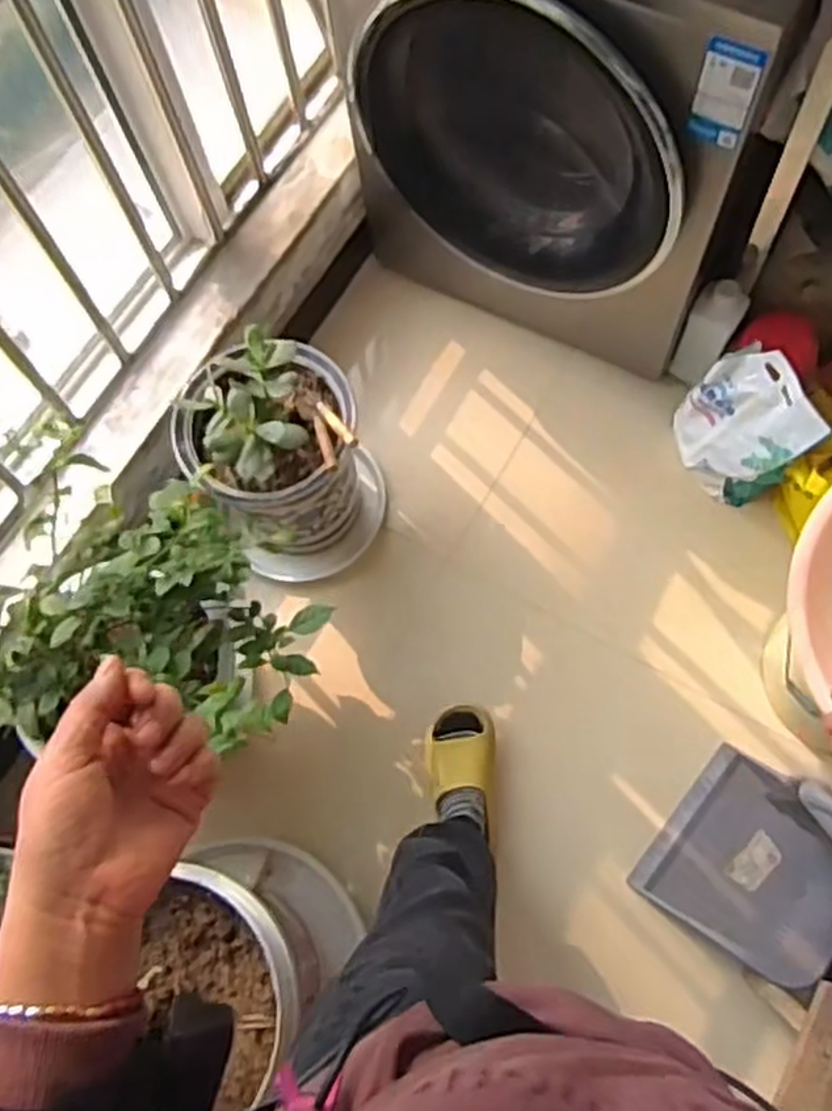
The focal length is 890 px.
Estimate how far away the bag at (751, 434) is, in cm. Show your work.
Edge pixels: (685, 468), (794, 369)
Real span ≈ 22.9 cm
Span in pixels = √((794 − 685)² + (468 − 369)²) = 147 px
Distance = focal length × real span / span in pixels = 890 × 22.9 / 147 = 138.6 cm
